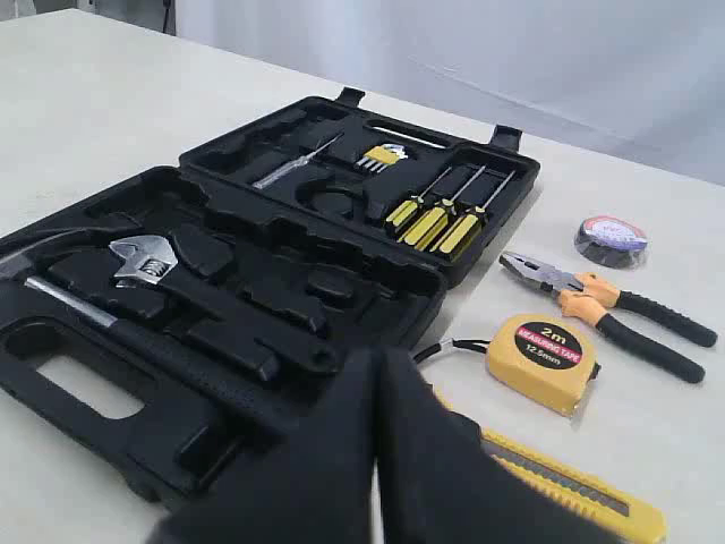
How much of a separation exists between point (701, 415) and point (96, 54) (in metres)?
0.811

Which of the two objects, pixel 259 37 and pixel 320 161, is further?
pixel 259 37

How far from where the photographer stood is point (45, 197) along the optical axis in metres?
0.476

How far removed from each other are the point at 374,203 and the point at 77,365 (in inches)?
9.75

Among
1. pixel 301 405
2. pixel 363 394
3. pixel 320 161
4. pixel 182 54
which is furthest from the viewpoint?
pixel 182 54

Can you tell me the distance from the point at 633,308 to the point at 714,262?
0.128m

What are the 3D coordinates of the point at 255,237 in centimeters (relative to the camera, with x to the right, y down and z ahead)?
(-8.1, -0.9, 42.4)

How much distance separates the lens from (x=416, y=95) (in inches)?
45.10

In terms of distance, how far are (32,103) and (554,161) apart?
58.2cm

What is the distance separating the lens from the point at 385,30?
110.1 centimetres

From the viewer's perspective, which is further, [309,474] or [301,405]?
[301,405]

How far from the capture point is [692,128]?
935 mm

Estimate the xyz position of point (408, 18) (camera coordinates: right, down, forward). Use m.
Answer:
(0.090, -0.441, 1.073)

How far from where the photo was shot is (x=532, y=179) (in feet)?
1.753

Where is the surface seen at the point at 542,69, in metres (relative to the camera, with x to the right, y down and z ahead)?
(0.325, -0.324, 1.013)

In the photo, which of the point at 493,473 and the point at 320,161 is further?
the point at 320,161

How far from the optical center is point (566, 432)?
0.319 meters

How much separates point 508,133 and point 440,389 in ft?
1.298

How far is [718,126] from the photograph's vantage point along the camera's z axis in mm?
915

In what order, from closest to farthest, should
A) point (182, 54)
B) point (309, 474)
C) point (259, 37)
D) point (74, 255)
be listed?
point (309, 474)
point (74, 255)
point (182, 54)
point (259, 37)

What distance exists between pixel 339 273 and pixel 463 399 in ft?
0.423

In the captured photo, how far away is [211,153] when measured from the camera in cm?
51.6

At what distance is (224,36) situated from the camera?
125.5cm
